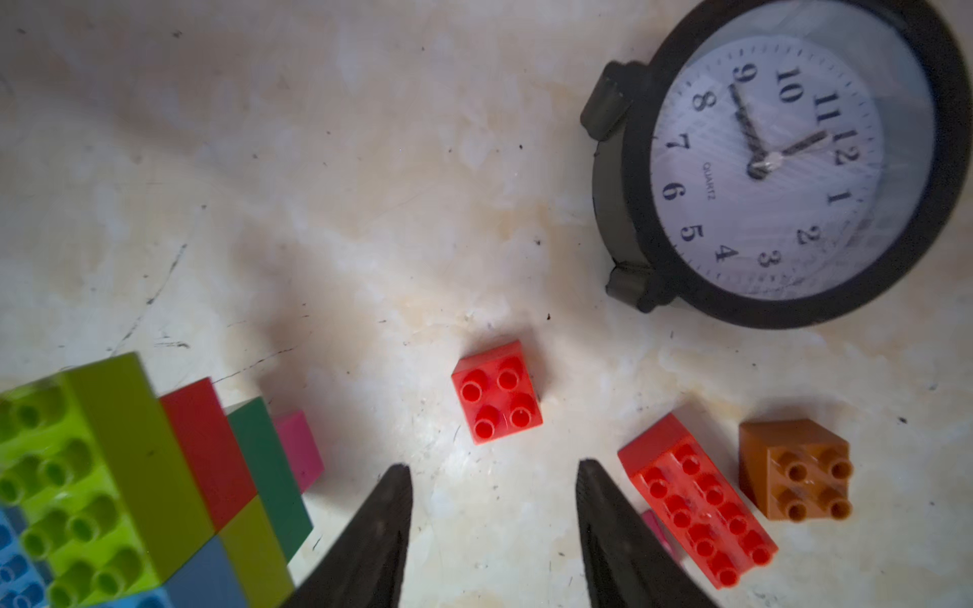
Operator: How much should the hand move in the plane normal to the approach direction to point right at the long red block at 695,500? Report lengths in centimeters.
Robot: right 8.6 centimeters, down 4.8 centimeters
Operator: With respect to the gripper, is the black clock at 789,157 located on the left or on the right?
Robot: right
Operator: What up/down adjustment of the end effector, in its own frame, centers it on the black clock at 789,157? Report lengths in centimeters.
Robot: up 7.6 centimeters
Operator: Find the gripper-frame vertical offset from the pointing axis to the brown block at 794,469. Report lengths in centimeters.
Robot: down 3.3 centimeters
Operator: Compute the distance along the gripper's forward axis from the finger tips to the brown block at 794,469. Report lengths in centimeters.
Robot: 3.5 centimeters
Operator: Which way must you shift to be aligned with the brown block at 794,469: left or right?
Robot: right
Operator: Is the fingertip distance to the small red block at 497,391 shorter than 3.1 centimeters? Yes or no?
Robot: no
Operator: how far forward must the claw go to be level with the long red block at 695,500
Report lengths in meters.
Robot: 0.032 meters
